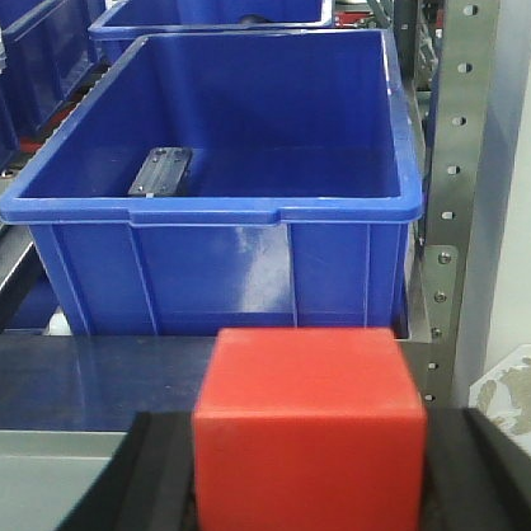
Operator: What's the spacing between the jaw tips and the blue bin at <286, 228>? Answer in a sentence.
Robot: Right now, the blue bin at <286, 228> is 15 in from the gripper tips.
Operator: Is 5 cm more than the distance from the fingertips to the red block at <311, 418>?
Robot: yes
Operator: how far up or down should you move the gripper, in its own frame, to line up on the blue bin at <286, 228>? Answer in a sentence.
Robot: The gripper's vertical error to the blue bin at <286, 228>, expressed in its own frame, is 3 in down.
